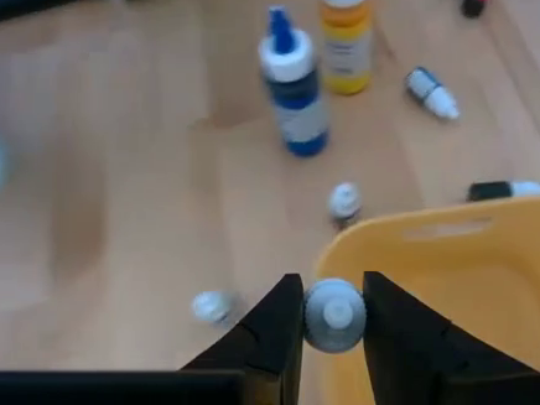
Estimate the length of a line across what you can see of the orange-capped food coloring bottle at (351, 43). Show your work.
True size ≈ 3.2 cm
Edge pixels: (325, 43), (370, 43)
Apparent size = 370 - 325 = 45 px
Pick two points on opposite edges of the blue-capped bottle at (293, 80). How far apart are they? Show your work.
True size ≈ 3.1 cm
Edge pixels: (267, 86), (317, 75)
Apparent size = sqrt((317 - 267)^2 + (86 - 75)^2) = 51 px
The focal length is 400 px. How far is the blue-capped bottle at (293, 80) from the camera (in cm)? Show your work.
Depth = focal length * true size / apparent size = 400 * 3.1 / 51 = 24.3 cm
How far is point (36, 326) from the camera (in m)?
0.287
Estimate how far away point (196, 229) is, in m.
0.298
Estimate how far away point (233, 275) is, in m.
0.280
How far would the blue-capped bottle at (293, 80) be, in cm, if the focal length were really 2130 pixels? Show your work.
Depth = focal length * true size / apparent size = 2130 * 3.1 / 51 = 129.5 cm
